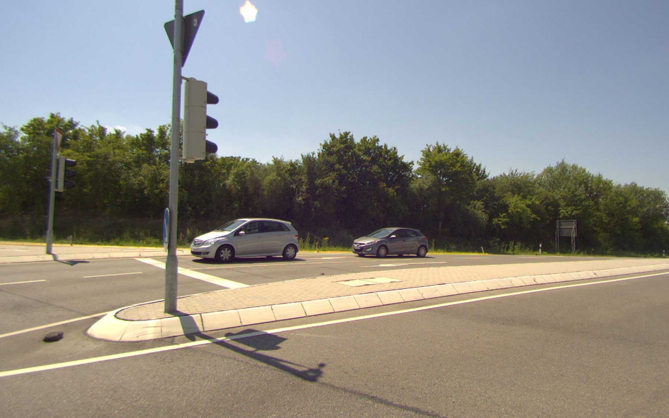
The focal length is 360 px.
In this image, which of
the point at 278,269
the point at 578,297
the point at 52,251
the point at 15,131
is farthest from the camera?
the point at 15,131

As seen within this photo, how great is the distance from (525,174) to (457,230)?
12973 millimetres

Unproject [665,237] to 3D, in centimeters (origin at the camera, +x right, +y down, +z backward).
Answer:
(7253, 608, -7956)

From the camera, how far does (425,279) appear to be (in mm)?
7990

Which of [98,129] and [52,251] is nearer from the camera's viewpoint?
[52,251]

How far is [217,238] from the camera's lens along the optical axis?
1273 cm

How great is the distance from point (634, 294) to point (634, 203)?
7091 centimetres

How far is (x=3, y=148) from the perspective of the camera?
1103 inches

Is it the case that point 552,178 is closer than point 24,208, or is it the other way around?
point 24,208

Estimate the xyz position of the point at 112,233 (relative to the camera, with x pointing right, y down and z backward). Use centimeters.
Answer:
(-1679, 176, -2755)

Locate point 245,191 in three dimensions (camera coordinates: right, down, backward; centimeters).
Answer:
(-819, -154, -3341)

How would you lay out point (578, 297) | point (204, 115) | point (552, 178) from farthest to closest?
1. point (552, 178)
2. point (578, 297)
3. point (204, 115)

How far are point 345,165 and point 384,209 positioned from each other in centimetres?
710

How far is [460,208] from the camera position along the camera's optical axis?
40684 millimetres

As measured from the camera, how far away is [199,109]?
5.30m

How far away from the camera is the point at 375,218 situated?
38.4 m

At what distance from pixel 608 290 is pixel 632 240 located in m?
68.6

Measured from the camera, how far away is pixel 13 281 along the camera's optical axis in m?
7.69

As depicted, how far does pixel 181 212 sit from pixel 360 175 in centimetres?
1656

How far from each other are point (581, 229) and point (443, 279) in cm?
5741

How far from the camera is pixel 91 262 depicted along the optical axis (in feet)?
36.6

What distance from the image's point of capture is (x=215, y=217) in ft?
105

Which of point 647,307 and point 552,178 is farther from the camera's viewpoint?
point 552,178
